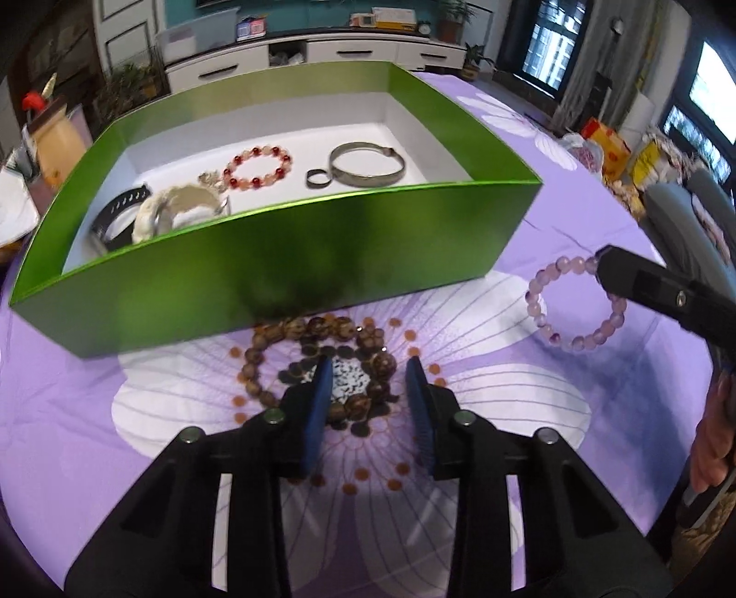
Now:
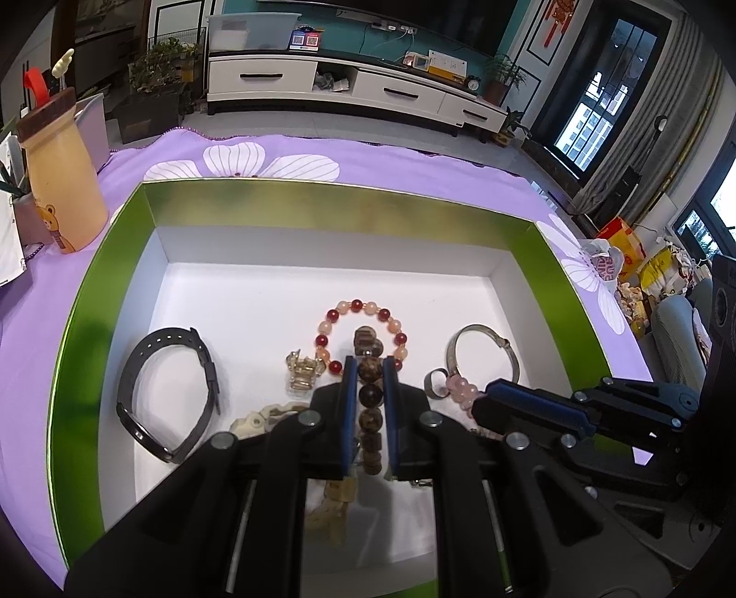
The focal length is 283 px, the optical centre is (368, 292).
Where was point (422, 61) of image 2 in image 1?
[368, 19]
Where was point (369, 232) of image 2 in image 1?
[256, 103]
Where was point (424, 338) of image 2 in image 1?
[309, 158]
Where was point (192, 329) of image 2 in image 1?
[143, 186]
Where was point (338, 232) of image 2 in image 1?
[236, 110]
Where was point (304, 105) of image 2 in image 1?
hidden
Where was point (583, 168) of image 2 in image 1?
[556, 87]
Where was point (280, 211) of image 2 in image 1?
[196, 108]
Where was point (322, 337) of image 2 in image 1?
[227, 170]
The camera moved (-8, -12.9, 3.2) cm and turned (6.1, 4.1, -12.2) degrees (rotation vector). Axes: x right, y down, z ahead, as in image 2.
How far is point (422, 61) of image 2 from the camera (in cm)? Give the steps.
Same point in image 1: (368, 19)
Lens distortion: too large to triangulate
Depth ~ 143.1 cm
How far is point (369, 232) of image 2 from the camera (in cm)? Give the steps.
Same point in image 1: (256, 103)
Lens distortion: too large to triangulate
Depth ~ 17.8 cm
